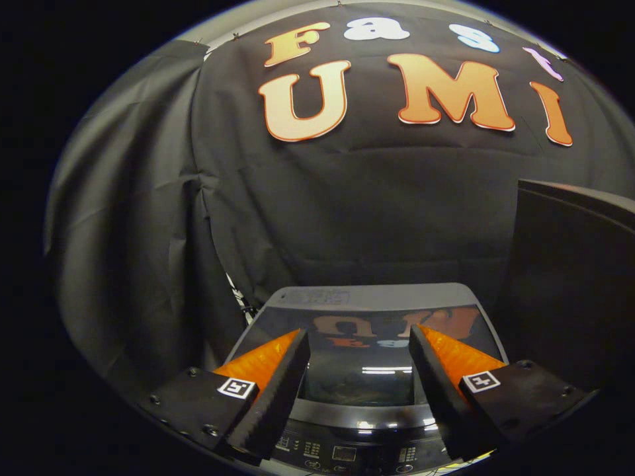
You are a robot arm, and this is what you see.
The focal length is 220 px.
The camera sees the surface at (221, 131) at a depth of 64.1 centimetres.
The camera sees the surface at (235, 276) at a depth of 74.3 centimetres.
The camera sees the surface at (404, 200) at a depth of 56.6 centimetres.
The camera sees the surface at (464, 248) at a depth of 54.4 centimetres.
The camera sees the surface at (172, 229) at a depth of 57.7 centimetres.
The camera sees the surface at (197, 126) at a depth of 61.6 centimetres.
